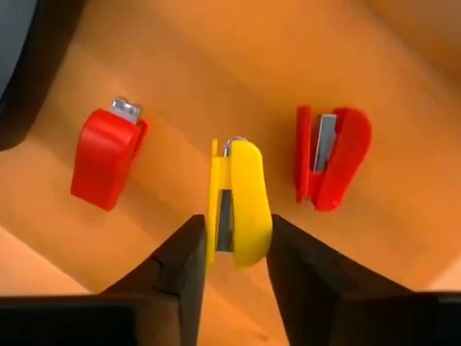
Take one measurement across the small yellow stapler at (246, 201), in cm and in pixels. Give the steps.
Physical size ≈ 1.9 cm
Edges: (207, 201), (268, 201)
Size in pixels = 268 - 207 = 61 px
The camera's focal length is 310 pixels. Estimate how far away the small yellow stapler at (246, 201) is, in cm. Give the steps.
Depth = focal length · physical size / size in pixels = 310 · 1.9 / 61 = 9.7 cm
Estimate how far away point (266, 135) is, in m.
0.128
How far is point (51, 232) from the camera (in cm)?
14.3
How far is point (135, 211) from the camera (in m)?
0.138
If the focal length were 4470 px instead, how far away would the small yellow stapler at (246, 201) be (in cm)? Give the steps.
Depth = focal length · physical size / size in pixels = 4470 · 1.9 / 61 = 139.2 cm
